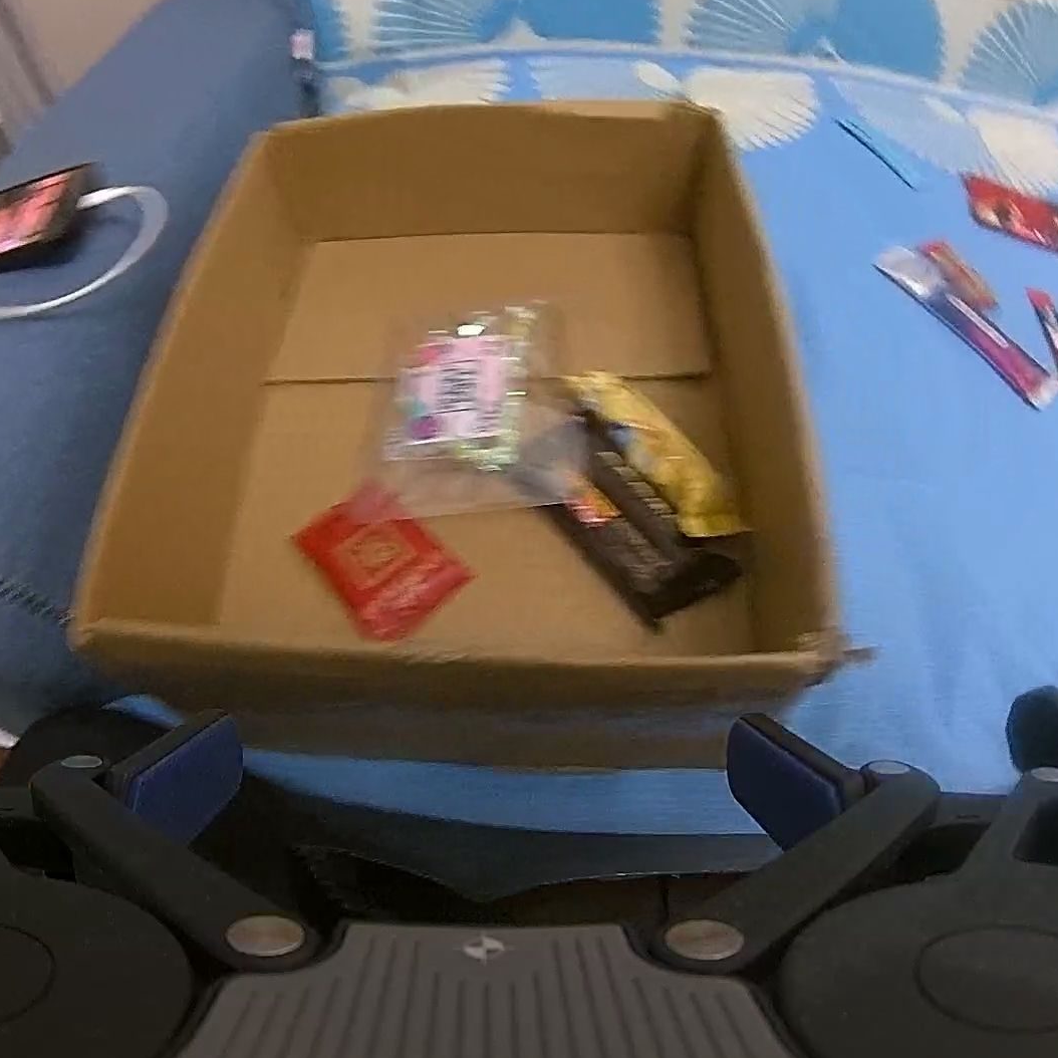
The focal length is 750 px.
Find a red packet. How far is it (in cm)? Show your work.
Position in the image: (384, 560)
Endpoints: (337, 597), (420, 525)
Span in pixels = sqrt((420 - 337)^2 + (597 - 525)^2) = 110 px
True span ≈ 5.4 cm
Distance from the camera = focal length * true span / span in pixels = 750 * 5.4 / 110 = 36.8 cm
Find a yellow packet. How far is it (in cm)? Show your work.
Position in the image: (660, 445)
Endpoints: (635, 470), (683, 431)
Span in pixels = sqrt((683 - 635)^2 + (470 - 431)^2) = 62 px
True span ≈ 3.0 cm
Distance from the camera = focal length * true span / span in pixels = 750 * 3.0 / 62 = 36.3 cm
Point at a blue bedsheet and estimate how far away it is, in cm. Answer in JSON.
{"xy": [962, 520], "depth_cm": 36.8}
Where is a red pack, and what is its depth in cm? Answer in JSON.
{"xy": [1022, 214], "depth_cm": 47.9}
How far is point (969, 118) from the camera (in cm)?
54.4
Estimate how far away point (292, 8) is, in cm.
54.7
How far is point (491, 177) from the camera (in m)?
0.435
